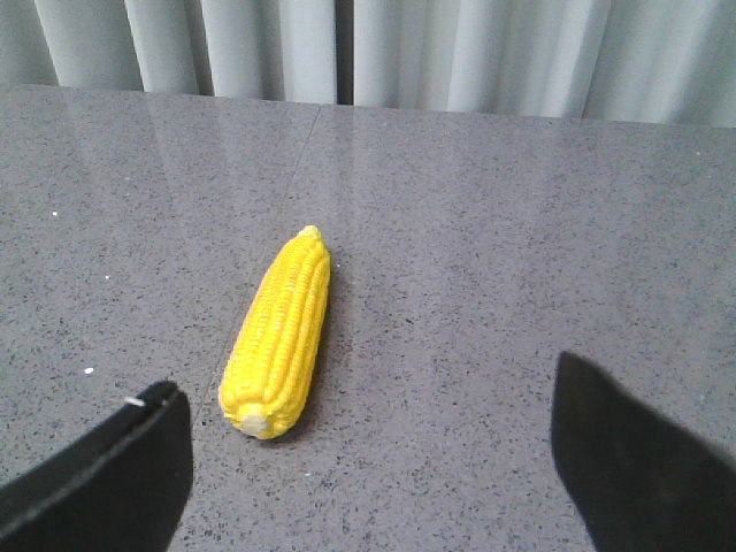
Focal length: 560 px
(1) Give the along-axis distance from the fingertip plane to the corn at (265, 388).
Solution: 16.1 cm forward.
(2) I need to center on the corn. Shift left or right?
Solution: Going by the photo, left.
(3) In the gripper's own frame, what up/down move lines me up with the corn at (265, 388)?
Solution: The gripper should go 9.8 cm down.
